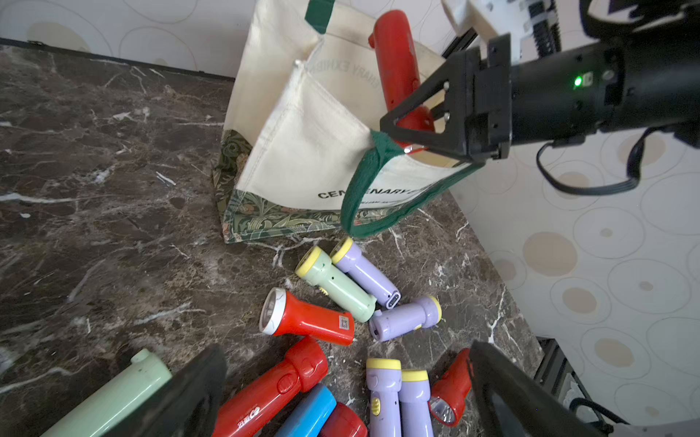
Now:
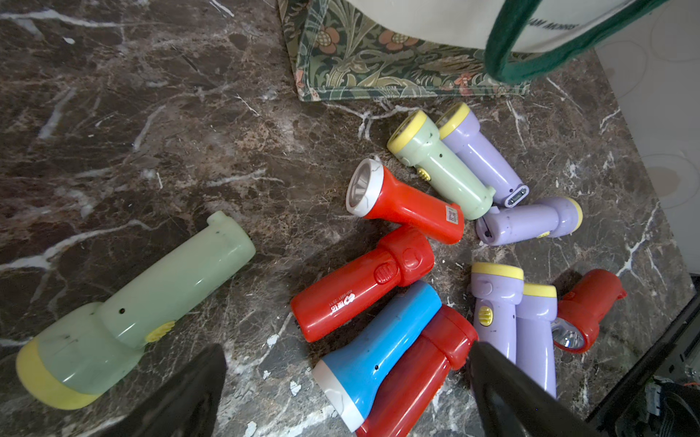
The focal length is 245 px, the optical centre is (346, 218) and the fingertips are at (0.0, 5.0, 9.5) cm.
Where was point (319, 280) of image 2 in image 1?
[231, 399]
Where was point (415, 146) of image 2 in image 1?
[314, 272]
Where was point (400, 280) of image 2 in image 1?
[300, 387]
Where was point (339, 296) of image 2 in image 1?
[246, 411]
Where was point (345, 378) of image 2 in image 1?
out of view
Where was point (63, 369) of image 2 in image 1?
out of view
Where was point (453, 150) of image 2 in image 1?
[343, 271]
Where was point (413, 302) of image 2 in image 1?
[312, 406]
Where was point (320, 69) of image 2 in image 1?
[242, 220]
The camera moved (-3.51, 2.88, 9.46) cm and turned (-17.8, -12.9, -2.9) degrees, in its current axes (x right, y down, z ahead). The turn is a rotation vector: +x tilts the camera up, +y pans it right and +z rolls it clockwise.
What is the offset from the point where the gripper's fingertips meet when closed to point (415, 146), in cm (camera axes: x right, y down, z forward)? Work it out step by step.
Match in image 1: (314, 272)
Lens distortion: small, but non-square pixels can throw off triangulation
Estimated depth ≈ 22.9 cm
Right of the camera ≈ 6.5 cm
Down from the camera ≈ -6.3 cm
From the fingertips = (right, down, depth) - fingertips = (6.5, -6.3, 22.9) - (0.0, 5.0, 9.5) = (6.5, -11.3, 13.4) cm
Between the fingers? no
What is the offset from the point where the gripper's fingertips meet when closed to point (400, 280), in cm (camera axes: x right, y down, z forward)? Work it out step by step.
Match in image 1: (300, 387)
Lens distortion: small
With the camera's turn undone = (300, 387) rotated by (17.8, 12.9, 2.9) degrees = (353, 289)
Shift in x = 353 - 400 = -47 px
Pixels from centre = 353 - 346 = 7 px
Depth = (focal length × move right - pixels from centre × move ahead) / shift = (245 × (-3.51) - 7 × 9.46) / (-47) = (-859.95 - 66.22) / (-47) = -926.17 / (-47) = 19.7 cm
Right of the camera ≈ 4.3 cm
Down from the camera ≈ 4.7 cm
From the fingertips = (right, down, depth) - fingertips = (4.3, 4.7, 19.7) - (0.0, 5.0, 9.5) = (4.3, -0.3, 10.2) cm
Between the fingers? no
